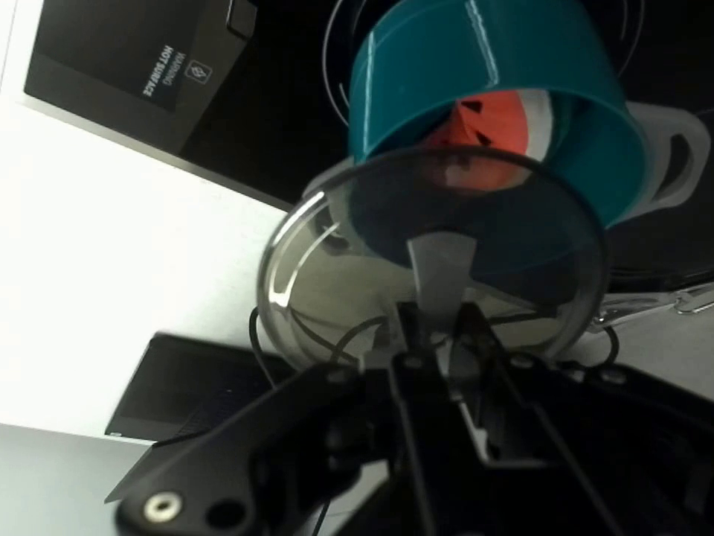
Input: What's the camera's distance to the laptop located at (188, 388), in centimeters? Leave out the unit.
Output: 62.0
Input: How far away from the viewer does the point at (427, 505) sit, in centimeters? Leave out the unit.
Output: 7.6
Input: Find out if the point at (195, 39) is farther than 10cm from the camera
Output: Yes
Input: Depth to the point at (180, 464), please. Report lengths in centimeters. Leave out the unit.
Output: 9.2
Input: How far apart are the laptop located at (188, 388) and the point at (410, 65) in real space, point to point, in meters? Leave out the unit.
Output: 0.519
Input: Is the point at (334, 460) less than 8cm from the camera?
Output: No
